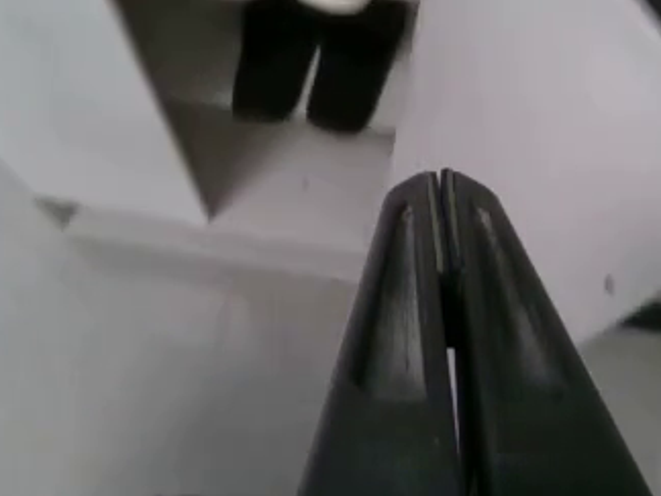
- Less than 80 centimetres from the camera: is that where the point at (598, 56) is? Return a boolean.
- True
- please estimate depth for the point at (160, 388)
No need to be exact. Say it as you would aloud.
- One hundred fifteen centimetres
- From this vantage point, how far off is the point at (425, 111)? No need to be exact. Say it as you would aloud.
- Sixty-two centimetres
- What's the depth of the point at (213, 431) in this frame? No need to be exact. Say it as you would aloud.
- One hundred thirteen centimetres
- The point at (182, 405) — depth? No need to be exact. Say it as you would aloud.
- One hundred fourteen centimetres
